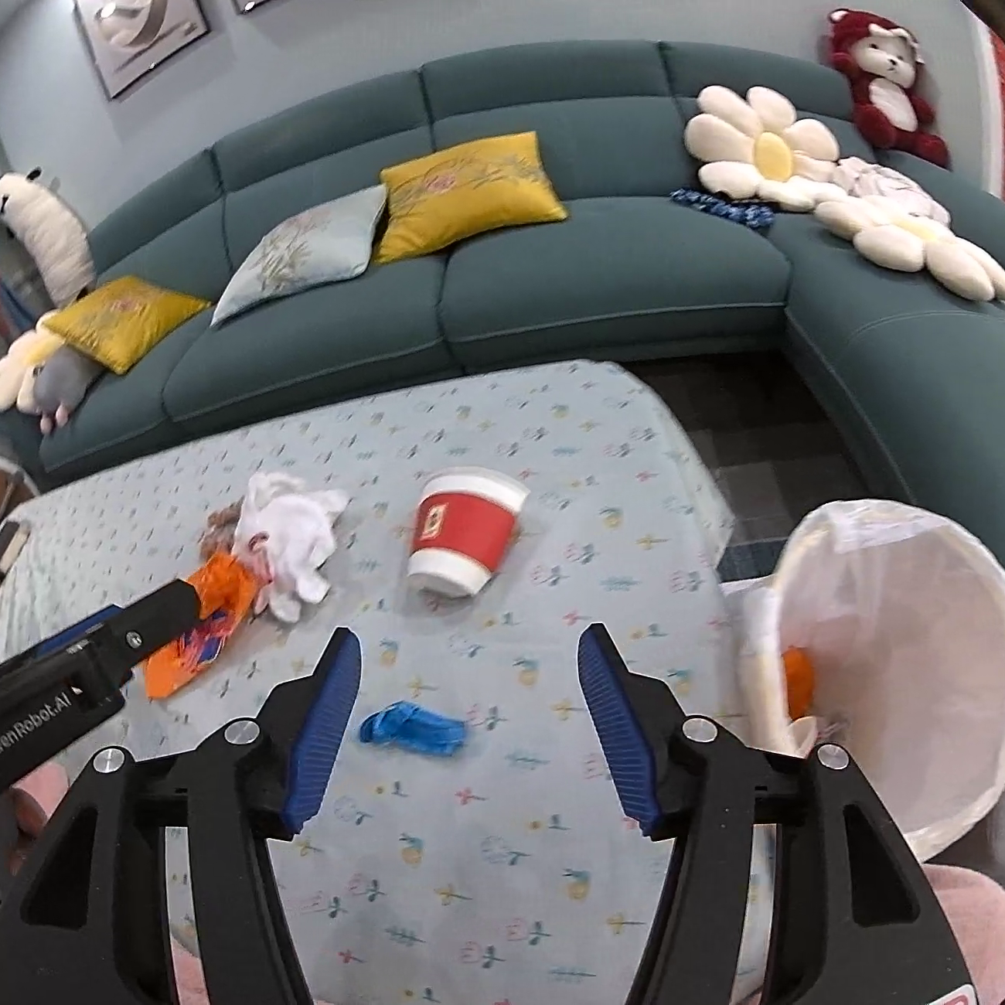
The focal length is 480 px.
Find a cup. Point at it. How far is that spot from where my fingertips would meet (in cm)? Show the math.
Where the fingertips would meet: pixel (473, 652), depth ≈ 12.9 cm
Cup: pixel (462, 534), depth ≈ 33.0 cm
Forward = object depth - fingertip depth = 33.0 - 12.9 = 20.1 cm
Right of the fingertips ≈ -0.6 cm
Down from the fingertips ≈ -2.7 cm
Straight-line distance = √(forward² + right² + down²) = √(20.1² + (-0.6)² + (-2.7)²) = 20.3 cm
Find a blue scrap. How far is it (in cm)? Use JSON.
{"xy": [412, 725], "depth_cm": 27.4}
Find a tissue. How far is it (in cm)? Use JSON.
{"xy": [292, 534], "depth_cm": 36.7}
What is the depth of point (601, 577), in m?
0.322
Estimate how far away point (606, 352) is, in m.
0.865
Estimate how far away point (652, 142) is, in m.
0.933
